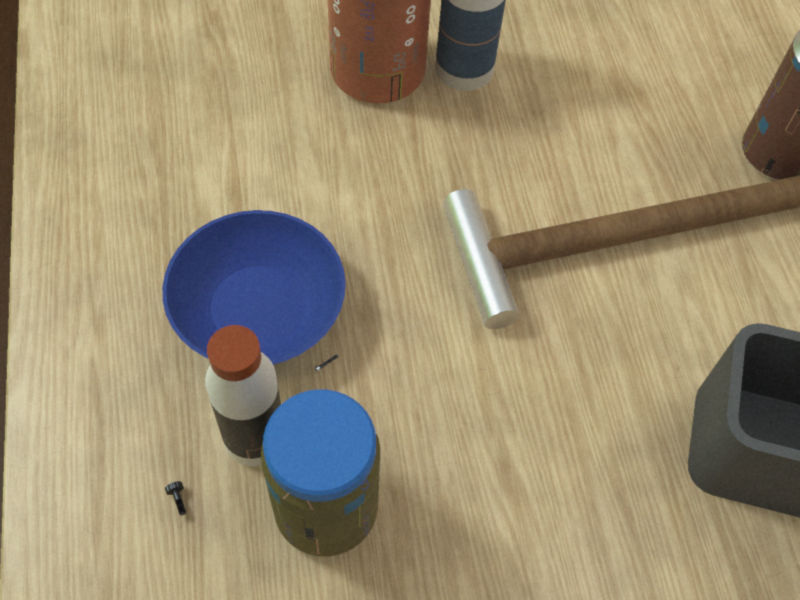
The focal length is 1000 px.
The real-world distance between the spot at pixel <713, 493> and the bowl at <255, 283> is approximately 358 mm.
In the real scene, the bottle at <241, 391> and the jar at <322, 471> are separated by 73 mm, point to point.
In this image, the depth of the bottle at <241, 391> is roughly 586 mm.
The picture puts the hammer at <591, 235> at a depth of 754 mm.
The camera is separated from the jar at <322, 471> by 552 mm.
